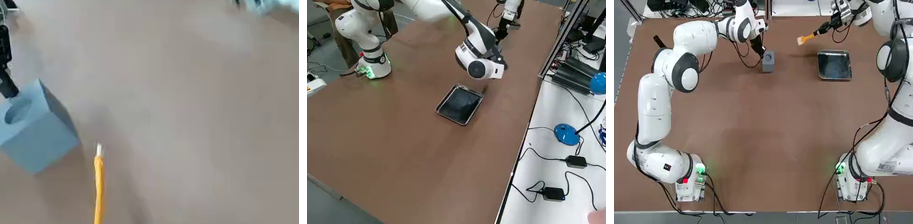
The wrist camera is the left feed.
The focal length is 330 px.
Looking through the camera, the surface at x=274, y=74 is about 0.41 meters away.
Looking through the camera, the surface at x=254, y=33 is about 0.47 meters away.
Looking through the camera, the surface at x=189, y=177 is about 0.36 meters away.
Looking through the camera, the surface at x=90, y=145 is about 0.46 meters away.
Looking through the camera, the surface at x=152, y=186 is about 0.38 meters away.
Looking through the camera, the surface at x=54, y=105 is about 0.46 meters away.
